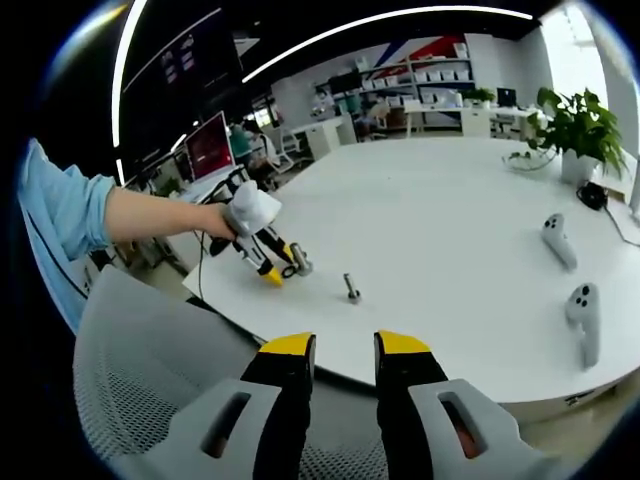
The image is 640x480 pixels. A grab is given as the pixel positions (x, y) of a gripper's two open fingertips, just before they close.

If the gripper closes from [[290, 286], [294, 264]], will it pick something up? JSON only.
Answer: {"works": false, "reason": "misses"}

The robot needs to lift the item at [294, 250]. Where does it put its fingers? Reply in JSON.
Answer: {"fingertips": [[284, 263], [312, 249]]}

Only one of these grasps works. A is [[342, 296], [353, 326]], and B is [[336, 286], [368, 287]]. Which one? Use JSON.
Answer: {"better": "B", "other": "finger_hits_object"}

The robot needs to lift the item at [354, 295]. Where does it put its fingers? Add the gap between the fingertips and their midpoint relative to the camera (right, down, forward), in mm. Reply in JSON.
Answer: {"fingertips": [[338, 293], [362, 280]], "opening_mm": 41, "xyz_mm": [23, 70, 310]}

